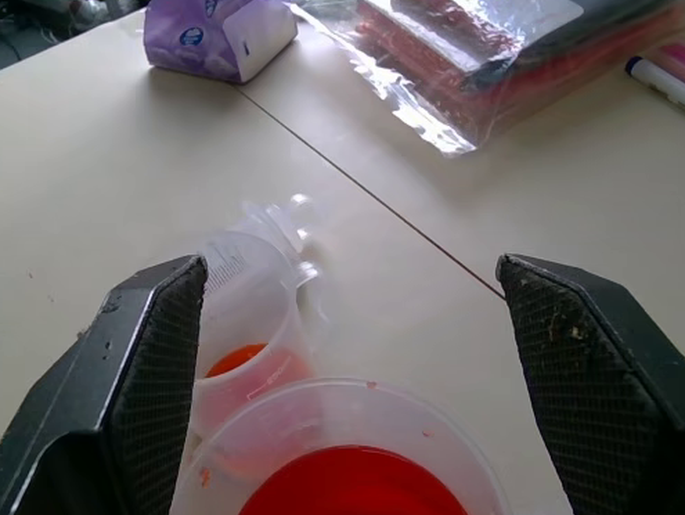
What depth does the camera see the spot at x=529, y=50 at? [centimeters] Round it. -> 37 centimeters
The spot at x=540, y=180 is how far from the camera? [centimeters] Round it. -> 36 centimeters
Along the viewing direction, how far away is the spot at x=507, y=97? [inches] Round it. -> 15 inches
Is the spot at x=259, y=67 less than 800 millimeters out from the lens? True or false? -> true
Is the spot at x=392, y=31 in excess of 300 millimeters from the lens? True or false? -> true
